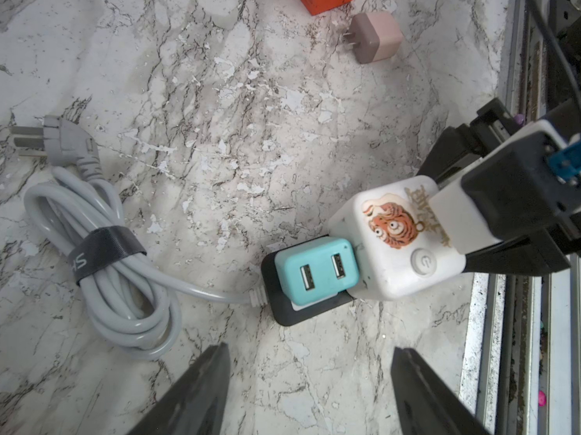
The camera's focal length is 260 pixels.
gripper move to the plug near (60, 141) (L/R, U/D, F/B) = Left 181 millimetres, up 44 millimetres, forward 130 millimetres.
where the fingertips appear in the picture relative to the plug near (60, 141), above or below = Below.
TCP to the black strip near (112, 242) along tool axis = 77 millimetres.
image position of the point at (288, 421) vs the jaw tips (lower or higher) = Lower.
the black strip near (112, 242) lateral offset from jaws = Left 125 millimetres.
